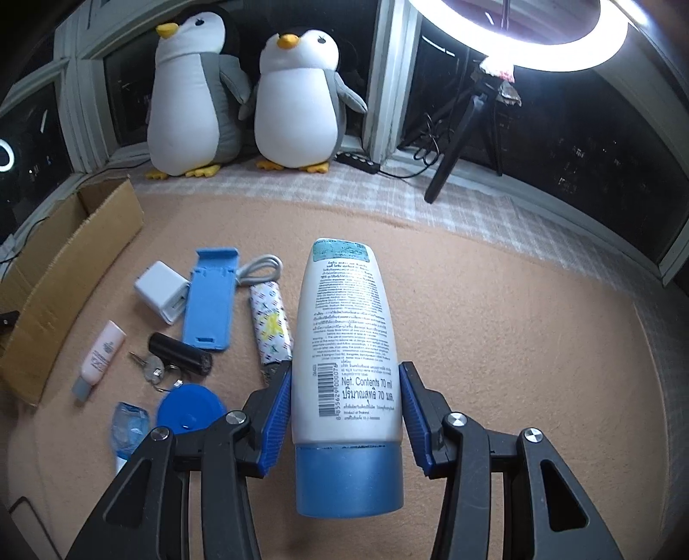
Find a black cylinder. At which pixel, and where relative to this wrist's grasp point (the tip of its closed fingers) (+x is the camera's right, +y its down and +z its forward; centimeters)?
(179, 347), offset (-11.1, -0.5, 2.1)

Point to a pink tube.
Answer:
[101,353]

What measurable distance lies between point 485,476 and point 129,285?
28.7 cm

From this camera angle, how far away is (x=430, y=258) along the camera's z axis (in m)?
0.241

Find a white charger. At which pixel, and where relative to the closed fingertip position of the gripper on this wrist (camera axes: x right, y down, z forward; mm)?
(162, 293), offset (-138, -41, 36)

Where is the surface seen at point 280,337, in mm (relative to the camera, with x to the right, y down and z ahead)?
(-42, 24, 168)

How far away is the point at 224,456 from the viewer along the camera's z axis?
0.193ft

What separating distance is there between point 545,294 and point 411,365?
0.738 ft

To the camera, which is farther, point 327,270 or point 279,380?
point 327,270

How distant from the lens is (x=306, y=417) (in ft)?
0.296

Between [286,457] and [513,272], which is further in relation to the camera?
[513,272]

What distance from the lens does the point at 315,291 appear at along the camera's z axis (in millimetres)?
122

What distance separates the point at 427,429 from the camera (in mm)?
73

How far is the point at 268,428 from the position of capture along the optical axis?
0.073 m

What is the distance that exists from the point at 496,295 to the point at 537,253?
5.36 inches

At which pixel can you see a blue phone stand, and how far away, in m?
(211, 297), 0.176 m

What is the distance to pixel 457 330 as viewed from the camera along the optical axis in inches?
7.63

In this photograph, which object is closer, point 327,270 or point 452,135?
point 327,270

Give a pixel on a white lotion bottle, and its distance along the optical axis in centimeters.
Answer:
(345, 310), 11.5 centimeters

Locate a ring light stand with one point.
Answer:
(457, 142)

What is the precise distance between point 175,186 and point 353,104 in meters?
0.274

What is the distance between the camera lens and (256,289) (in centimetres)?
19.0

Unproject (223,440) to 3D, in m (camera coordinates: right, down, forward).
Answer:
(-0.036, 0.042, 0.065)
